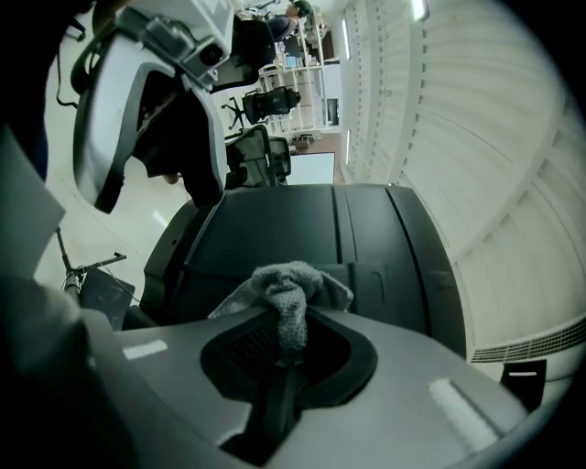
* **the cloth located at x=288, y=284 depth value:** 0.095 m
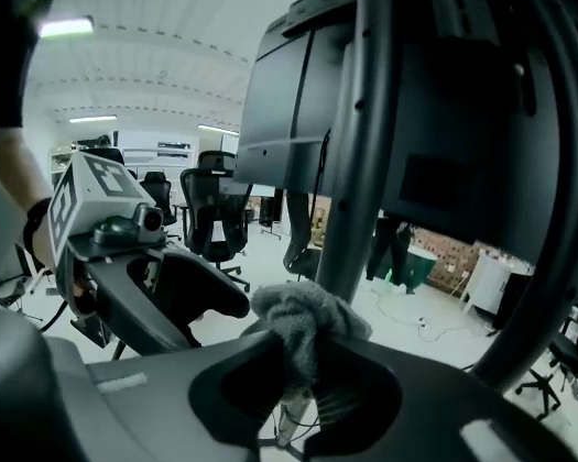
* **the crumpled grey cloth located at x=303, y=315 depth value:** 0.087 m
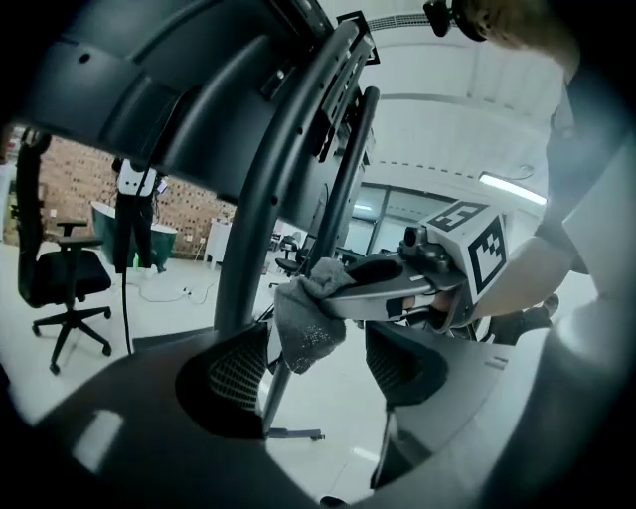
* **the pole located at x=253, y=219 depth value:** 0.157 m
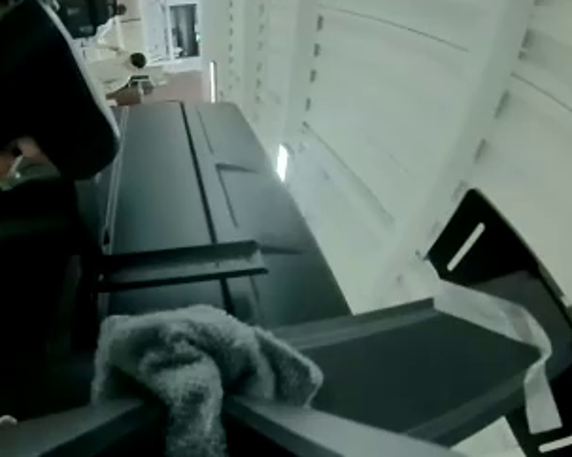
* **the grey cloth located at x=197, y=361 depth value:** 0.087 m
